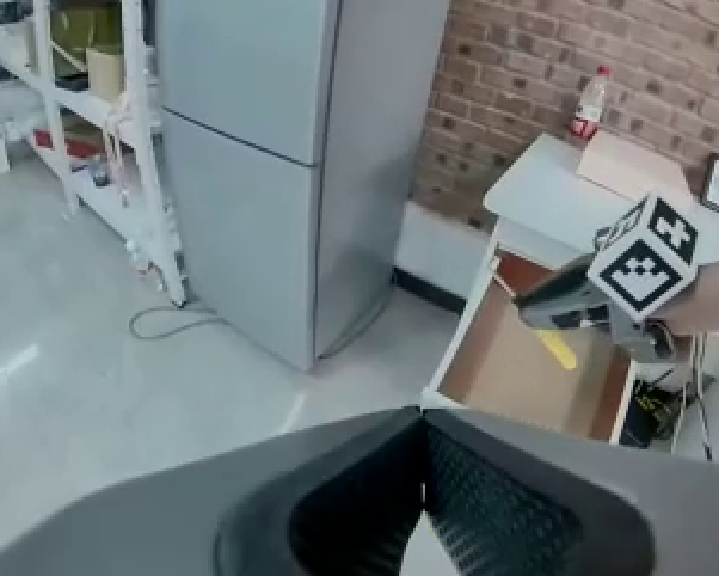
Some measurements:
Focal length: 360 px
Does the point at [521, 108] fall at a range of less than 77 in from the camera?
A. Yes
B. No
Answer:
A
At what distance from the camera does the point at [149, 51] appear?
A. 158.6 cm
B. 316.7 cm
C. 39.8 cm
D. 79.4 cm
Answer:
D
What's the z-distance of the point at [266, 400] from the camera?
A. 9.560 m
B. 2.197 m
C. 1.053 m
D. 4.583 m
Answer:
C
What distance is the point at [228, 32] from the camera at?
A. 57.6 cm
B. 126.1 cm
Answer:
A
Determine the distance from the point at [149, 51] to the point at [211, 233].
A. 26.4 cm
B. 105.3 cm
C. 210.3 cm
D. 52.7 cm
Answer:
D
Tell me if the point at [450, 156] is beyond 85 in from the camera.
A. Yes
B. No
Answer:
B
